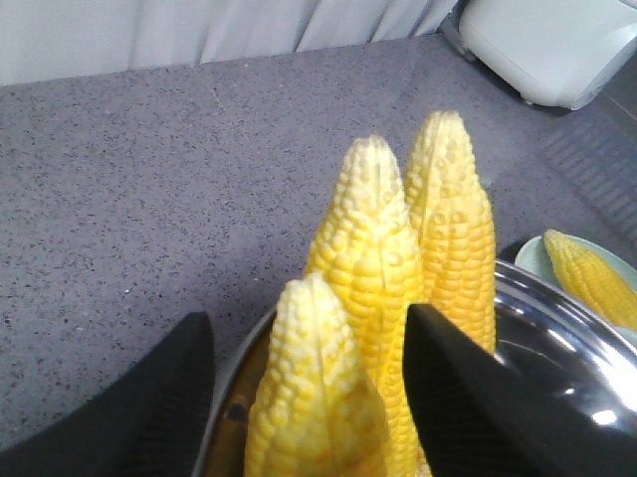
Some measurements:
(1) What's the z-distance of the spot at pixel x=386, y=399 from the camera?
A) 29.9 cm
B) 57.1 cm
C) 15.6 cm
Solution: C) 15.6 cm
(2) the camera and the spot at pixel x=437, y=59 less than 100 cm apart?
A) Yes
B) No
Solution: A) Yes
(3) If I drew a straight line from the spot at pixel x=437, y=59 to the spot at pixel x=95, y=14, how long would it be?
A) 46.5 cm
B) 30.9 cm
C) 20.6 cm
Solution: A) 46.5 cm
